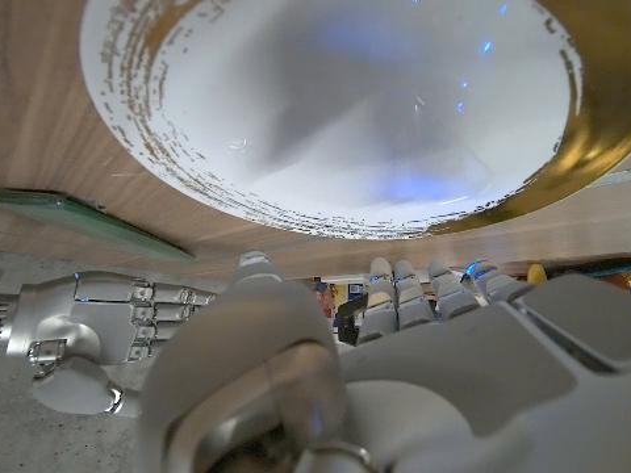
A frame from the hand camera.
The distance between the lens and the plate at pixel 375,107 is 13.6 centimetres.
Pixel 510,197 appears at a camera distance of 19.4 centimetres.
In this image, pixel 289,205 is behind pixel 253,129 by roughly 9.1 centimetres.
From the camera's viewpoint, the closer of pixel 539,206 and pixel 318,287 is pixel 539,206.
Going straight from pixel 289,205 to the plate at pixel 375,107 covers 13.1 centimetres.
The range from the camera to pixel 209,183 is 21.4 centimetres.
